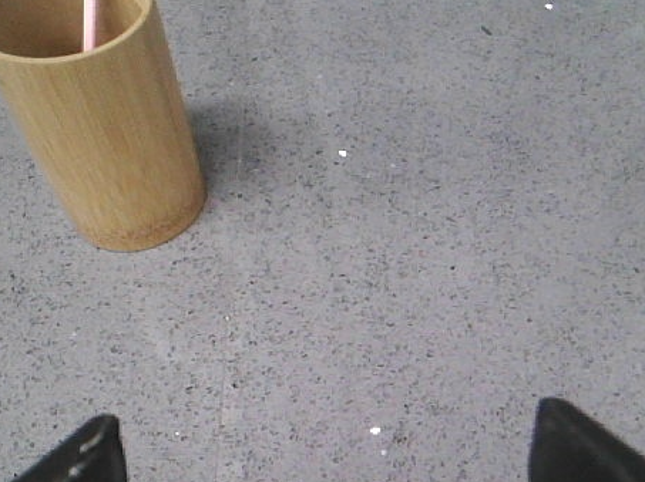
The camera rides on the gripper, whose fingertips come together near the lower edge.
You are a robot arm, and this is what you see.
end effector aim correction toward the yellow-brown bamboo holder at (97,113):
10.3 cm left, 2.6 cm up.
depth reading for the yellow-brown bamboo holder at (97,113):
30.7 cm.
